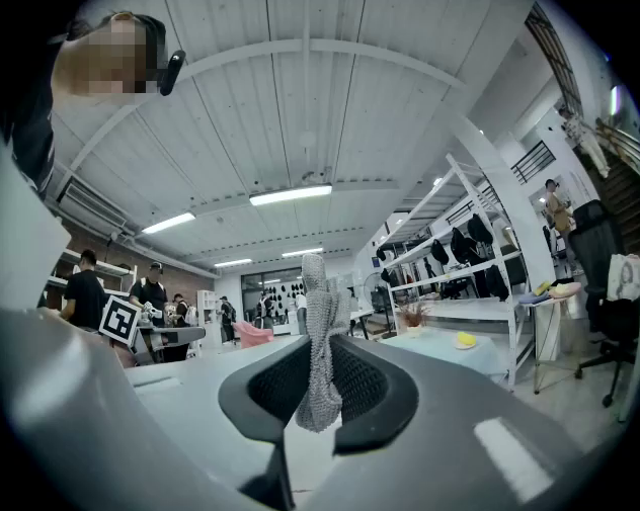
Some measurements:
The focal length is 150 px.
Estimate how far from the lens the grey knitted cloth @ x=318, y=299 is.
10.5 cm from the camera.
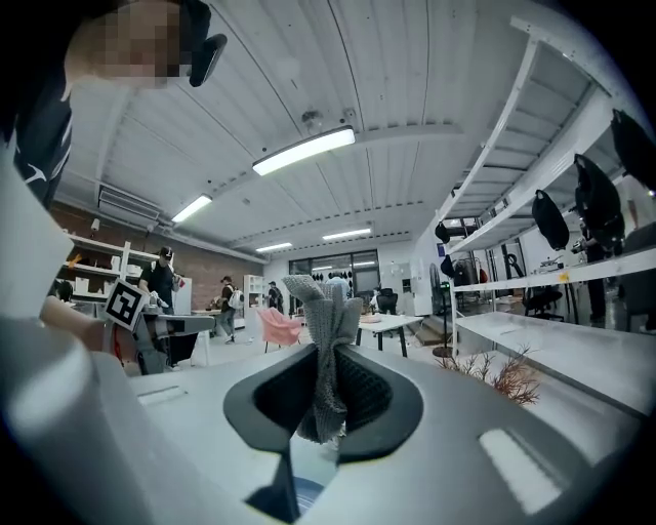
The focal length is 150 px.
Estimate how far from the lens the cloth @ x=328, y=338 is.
9.9 cm from the camera.
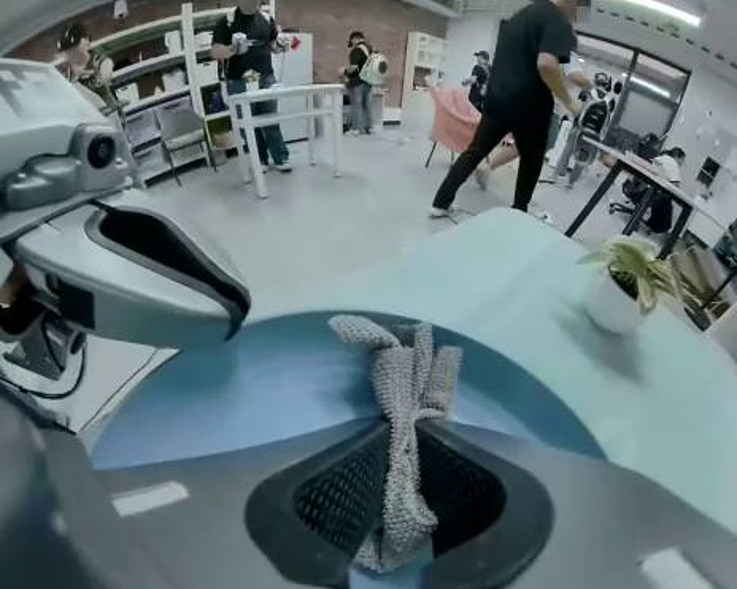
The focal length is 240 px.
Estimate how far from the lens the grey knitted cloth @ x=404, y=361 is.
10.6 cm from the camera.
